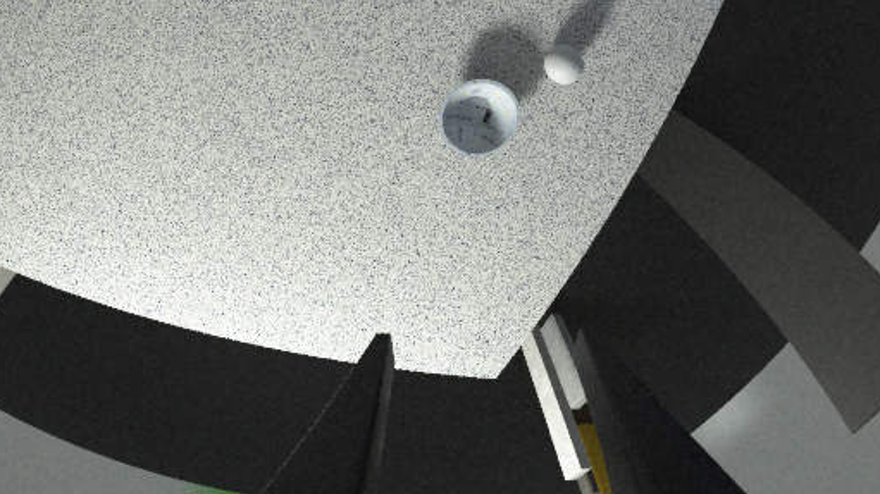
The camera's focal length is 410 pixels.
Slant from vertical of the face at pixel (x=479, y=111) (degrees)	90
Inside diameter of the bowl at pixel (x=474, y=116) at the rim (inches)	3.1
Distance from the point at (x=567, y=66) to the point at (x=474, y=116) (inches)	4.6
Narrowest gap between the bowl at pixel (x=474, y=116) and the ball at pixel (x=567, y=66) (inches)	1.7
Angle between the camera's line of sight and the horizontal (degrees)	52
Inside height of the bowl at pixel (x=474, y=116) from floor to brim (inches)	1.0
